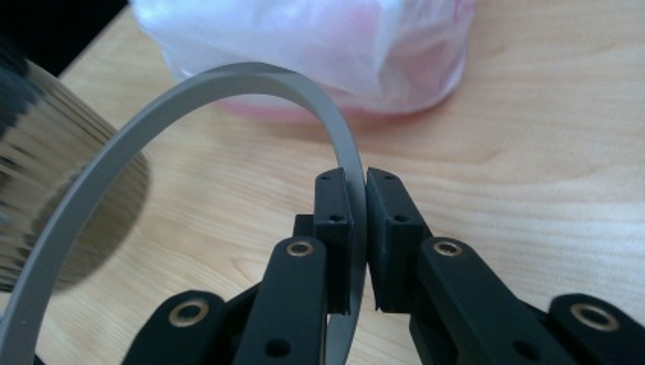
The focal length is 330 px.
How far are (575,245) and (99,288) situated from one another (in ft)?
1.133

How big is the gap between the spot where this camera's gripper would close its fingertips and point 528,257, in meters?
0.125

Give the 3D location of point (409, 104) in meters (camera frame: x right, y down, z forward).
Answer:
(0.062, -0.055, 0.233)

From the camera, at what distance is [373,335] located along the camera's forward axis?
0.603 feet

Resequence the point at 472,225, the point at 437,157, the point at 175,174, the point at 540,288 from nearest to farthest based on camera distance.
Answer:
the point at 540,288 < the point at 472,225 < the point at 437,157 < the point at 175,174

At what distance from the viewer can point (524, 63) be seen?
24.2 centimetres

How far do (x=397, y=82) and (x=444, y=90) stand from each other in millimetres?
56

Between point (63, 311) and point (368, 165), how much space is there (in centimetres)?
28.8

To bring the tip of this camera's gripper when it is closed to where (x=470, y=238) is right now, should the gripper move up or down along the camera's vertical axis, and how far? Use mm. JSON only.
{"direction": "down", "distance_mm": 26}

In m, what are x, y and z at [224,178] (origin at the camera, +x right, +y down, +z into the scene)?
(-0.087, -0.003, 0.294)

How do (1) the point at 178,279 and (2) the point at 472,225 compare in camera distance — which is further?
(1) the point at 178,279

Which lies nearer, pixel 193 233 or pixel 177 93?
pixel 177 93

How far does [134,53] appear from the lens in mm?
520

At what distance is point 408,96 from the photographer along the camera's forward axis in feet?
0.739

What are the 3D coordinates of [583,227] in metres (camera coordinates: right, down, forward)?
(0.139, 0.024, 0.174)

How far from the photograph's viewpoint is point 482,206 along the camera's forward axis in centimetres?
19.9

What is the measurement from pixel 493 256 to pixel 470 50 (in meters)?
0.172

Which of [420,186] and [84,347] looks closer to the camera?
[420,186]

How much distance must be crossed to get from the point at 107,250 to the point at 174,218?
0.069m

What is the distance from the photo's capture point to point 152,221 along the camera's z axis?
11.78 inches

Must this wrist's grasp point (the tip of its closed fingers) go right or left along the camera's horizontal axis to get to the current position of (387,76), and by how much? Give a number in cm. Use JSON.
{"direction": "right", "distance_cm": 3.0}

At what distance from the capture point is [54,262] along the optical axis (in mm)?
179

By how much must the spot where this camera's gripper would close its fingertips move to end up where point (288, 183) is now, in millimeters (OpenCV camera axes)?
(-36, -6, 152)

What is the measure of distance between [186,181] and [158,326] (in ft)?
0.910

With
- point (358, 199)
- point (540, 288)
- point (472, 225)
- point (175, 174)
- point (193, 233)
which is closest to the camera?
point (358, 199)

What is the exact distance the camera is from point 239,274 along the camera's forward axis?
236mm

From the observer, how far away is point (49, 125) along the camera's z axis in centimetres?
24.2
